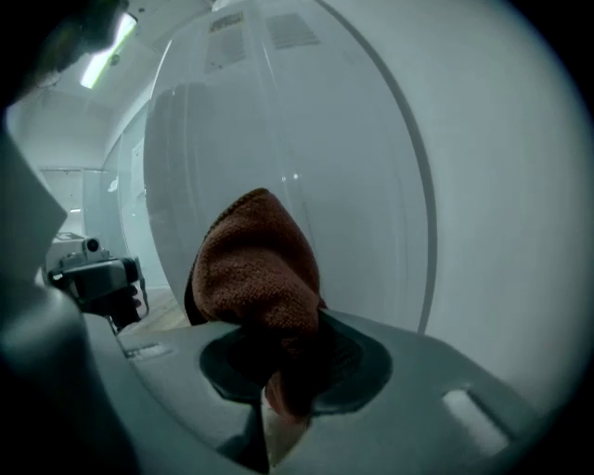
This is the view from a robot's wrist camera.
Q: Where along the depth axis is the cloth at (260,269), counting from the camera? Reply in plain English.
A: The cloth at (260,269) has a depth from the camera of 8.2 cm.
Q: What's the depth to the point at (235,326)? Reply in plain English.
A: The point at (235,326) is at a depth of 7.0 cm.
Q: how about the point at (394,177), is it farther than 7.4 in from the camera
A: No.
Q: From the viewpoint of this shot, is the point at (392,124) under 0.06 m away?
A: No.
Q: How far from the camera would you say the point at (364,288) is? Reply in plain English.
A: The z-distance from the camera to the point at (364,288) is 12.6 cm.
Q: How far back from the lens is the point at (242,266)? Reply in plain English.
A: The point at (242,266) has a depth from the camera of 8.1 cm.
